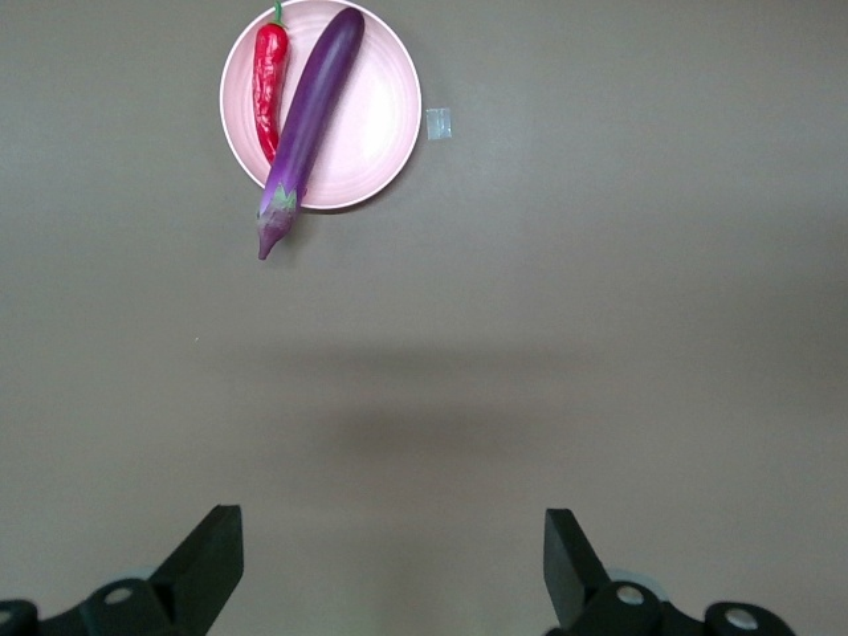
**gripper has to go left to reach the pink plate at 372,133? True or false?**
true

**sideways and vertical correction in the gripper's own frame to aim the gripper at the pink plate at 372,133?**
left 0.047 m, up 0.225 m

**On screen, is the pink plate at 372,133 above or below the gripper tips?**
above

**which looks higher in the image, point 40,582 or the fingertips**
the fingertips

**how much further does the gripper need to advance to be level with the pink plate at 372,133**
around 0.382 m

